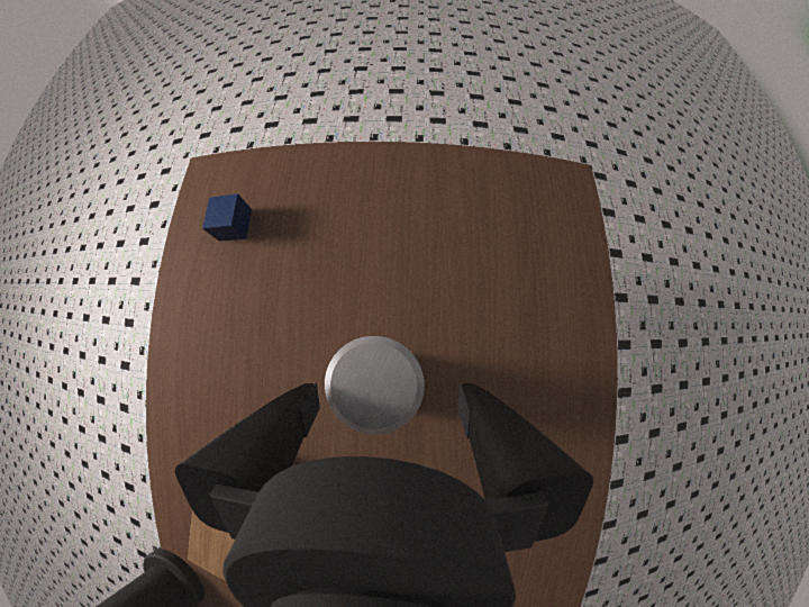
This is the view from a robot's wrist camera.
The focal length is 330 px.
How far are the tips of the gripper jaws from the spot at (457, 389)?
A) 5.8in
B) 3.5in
A
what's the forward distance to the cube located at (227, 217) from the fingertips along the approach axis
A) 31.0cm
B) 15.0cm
B
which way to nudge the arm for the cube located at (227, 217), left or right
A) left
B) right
A
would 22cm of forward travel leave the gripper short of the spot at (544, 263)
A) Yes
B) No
B
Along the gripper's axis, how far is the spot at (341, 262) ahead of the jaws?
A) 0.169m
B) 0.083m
A
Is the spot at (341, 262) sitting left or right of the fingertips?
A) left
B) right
A
